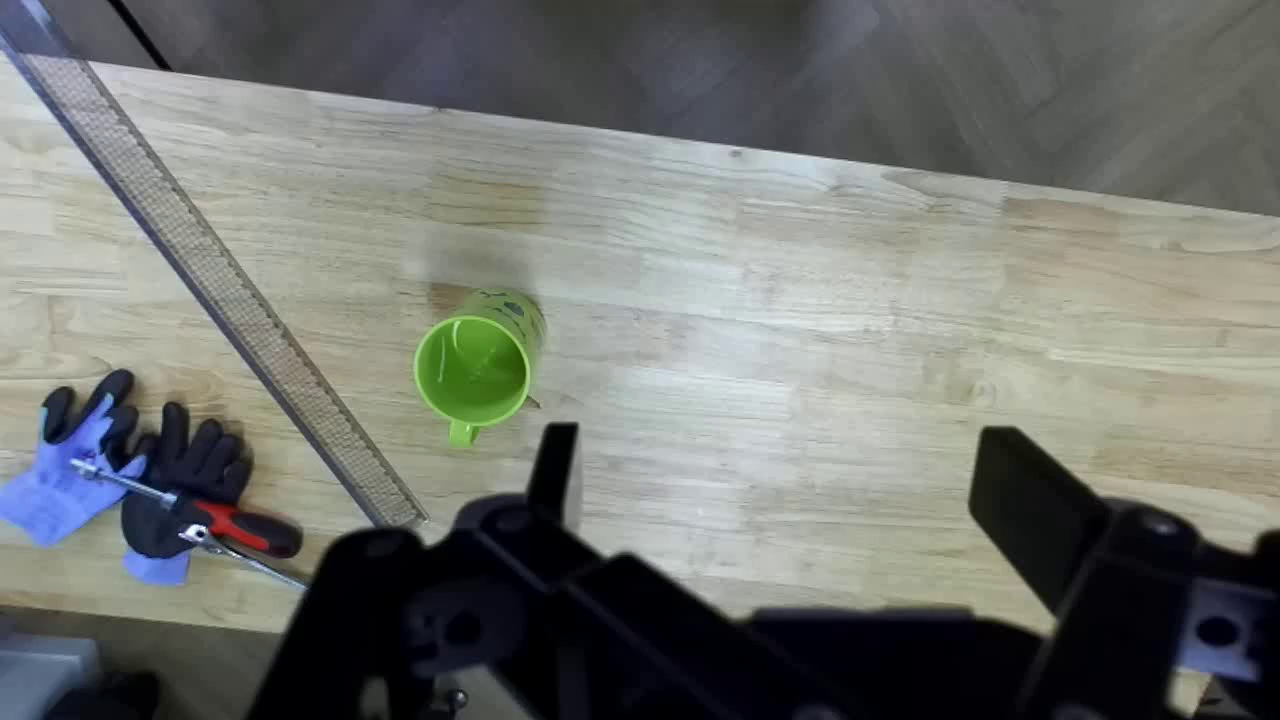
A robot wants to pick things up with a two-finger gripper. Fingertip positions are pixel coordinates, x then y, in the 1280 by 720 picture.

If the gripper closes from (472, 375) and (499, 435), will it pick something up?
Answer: Yes

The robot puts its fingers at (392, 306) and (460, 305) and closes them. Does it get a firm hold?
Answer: No

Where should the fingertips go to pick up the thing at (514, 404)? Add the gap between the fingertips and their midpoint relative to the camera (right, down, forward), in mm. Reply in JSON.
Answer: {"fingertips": [[511, 354], [553, 353]], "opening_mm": 32, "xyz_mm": [-85, -8, 561]}

